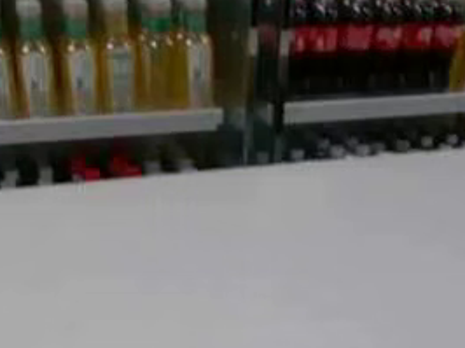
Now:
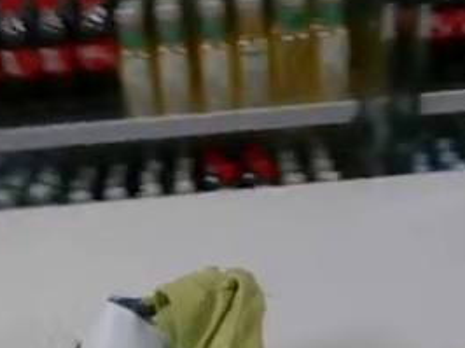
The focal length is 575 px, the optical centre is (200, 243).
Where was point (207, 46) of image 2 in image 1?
[71, 47]
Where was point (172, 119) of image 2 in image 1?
[33, 123]
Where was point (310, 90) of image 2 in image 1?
[176, 97]
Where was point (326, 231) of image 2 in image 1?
[231, 215]
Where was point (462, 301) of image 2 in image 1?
[377, 272]
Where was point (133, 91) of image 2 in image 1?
out of view
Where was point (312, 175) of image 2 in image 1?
hidden
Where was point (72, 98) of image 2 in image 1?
out of view
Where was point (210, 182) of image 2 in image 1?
hidden
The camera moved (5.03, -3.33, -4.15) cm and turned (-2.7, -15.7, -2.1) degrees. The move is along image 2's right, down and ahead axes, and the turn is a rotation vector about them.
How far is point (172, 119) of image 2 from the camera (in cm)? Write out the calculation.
In image 1: (33, 123)
Lens distortion: small
With the camera's turn undone = (33, 123) rotated by (2.7, 15.7, 2.1) degrees = (199, 96)
Disparity in x = 199 - 172 = 27 px
Pixels from centre = 199 - 200 = -1 px
Depth = (focal length × move right - pixels from centre × move ahead) / disparity = (575 × 5.03 - (-1) × (-4.15)) / 27 = (2892.25 - 4.15) / 27 = 2888.1 / 27 = 107.0 cm
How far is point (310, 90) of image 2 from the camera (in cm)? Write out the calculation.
In image 1: (176, 97)
Lens distortion: small
With the camera's turn undone = (176, 97) rotated by (2.7, 15.7, 2.1) degrees = (343, 65)
Disparity in x = 343 - 310 = 33 px
Pixels from centre = 343 - 200 = 143 px
Depth = (focal length × move right - pixels from centre × move ahead) / disparity = (575 × 5.03 - 143 × (-4.15)) / 33 = (2892.25 - (-593.45)) / 33 = 3485.7 / 33 = 105.6 cm
